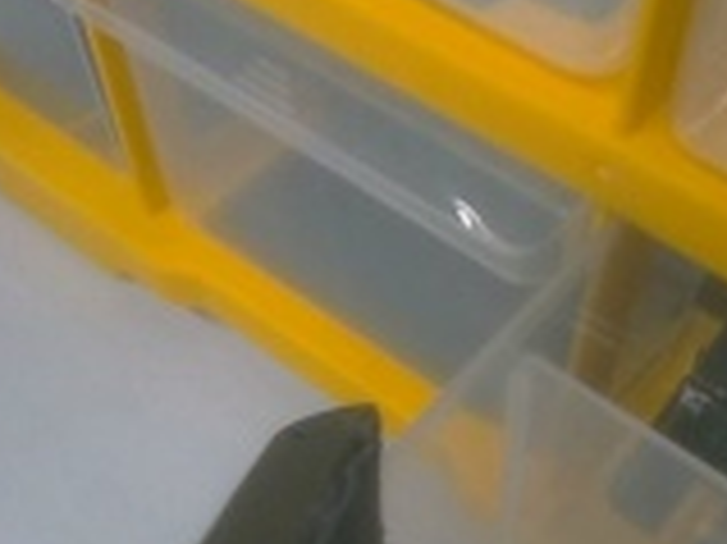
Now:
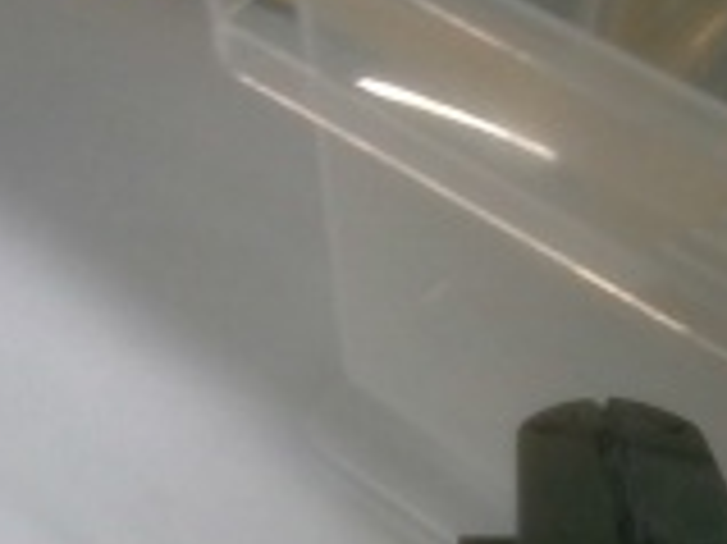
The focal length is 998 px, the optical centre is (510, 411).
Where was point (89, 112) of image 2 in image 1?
[61, 458]
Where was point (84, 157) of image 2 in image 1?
[54, 515]
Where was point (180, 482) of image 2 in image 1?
out of view
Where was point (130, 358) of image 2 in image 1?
out of view
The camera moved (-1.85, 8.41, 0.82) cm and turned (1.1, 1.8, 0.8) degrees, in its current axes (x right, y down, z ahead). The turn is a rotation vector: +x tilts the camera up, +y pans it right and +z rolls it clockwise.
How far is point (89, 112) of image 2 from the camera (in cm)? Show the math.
In image 1: (61, 458)
Lens distortion: small
Without the rotation = (61, 458) rotated by (-1.1, -1.8, -0.8) degrees = (23, 485)
Shift in y = 485 - 112 = 373 px
Pixels from centre = 485 - 411 = 74 px
Depth = (focal length × move down - pixels from centre × move ahead) / shift = (998 × 8.41 - 74 × 0.82) / 373 = (8393.18 - 60.68) / 373 = 8332.5 / 373 = 22.3 cm
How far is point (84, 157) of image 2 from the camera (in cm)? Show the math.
In image 1: (54, 515)
Lens distortion: small
Without the rotation = (54, 515) rotated by (-1.1, -1.8, -0.8) degrees = (16, 543)
Shift in y = 543 - 157 = 386 px
Pixels from centre = 543 - 411 = 132 px
Depth = (focal length × move down - pixels from centre × move ahead) / shift = (998 × 8.41 - 132 × 0.82) / 386 = (8393.18 - 108.24) / 386 = 8284.94 / 386 = 21.5 cm
